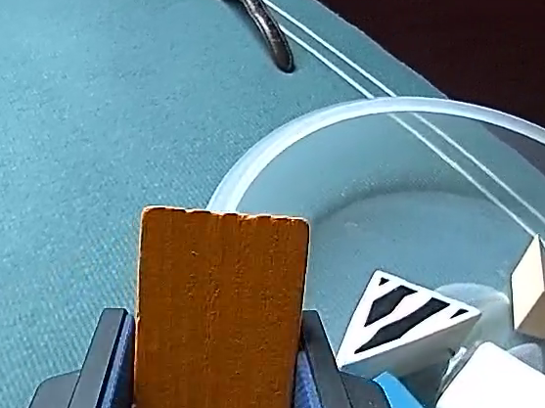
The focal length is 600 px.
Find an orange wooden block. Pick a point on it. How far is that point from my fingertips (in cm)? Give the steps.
Where the fingertips would meet: pixel (203, 326), depth ≈ 13.1 cm
Orange wooden block: pixel (217, 338), depth ≈ 10.3 cm
Ahead = object depth − fingertip depth = 10.3 − 13.1 = -2.8 cm
Right of the fingertips ≈ 0.2 cm
Down from the fingertips ≈ -0.5 cm
Distance = √(ahead² + right² + down²) = √((-2.8)² + 0.2² + (-0.5)²) = 2.9 cm
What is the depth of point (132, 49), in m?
0.339
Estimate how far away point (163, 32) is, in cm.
35.5
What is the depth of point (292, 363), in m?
0.104
